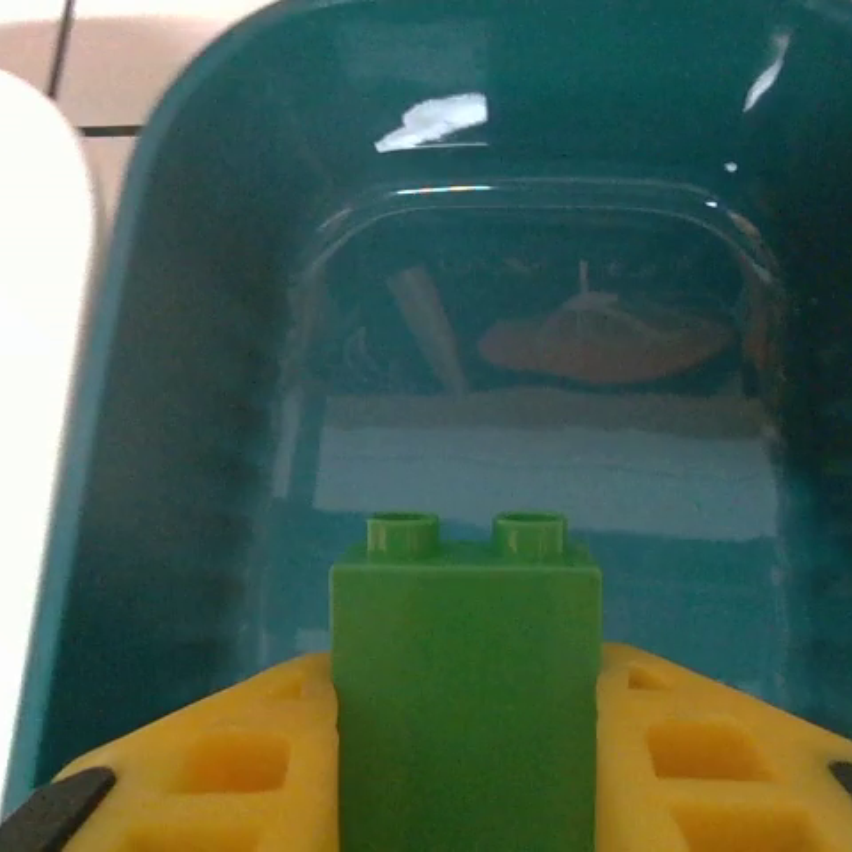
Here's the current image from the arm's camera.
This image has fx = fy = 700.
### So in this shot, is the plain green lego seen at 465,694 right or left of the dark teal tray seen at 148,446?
Right

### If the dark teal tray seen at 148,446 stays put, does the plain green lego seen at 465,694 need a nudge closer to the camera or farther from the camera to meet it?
Farther

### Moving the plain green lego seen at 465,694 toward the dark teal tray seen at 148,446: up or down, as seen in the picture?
Up

